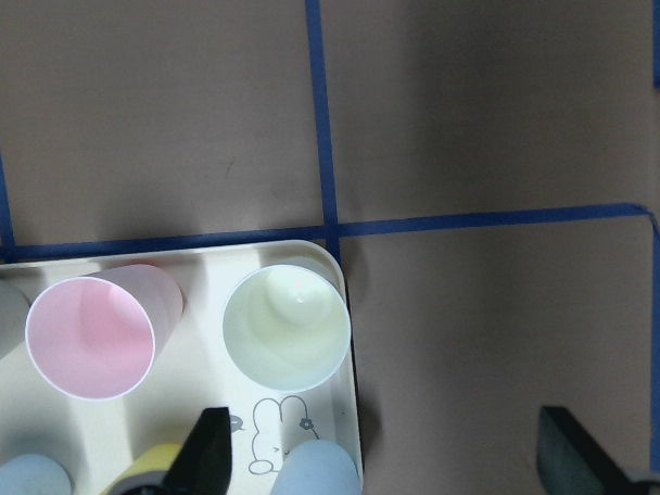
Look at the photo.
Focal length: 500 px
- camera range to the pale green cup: 0.378 m.
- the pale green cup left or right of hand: Left.
